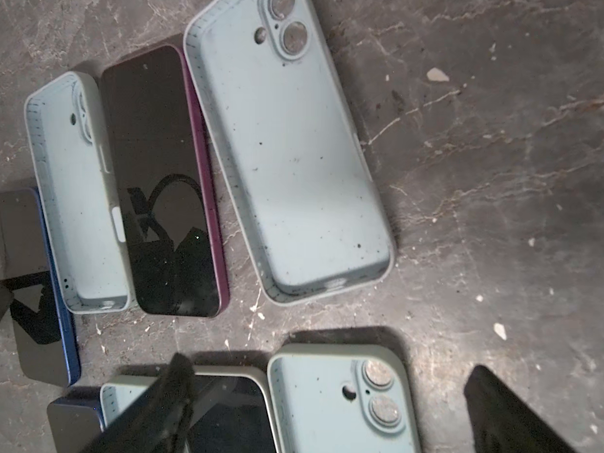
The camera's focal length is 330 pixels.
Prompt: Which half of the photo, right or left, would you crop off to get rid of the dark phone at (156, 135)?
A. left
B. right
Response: A.

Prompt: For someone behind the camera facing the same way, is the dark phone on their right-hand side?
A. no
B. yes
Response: A.

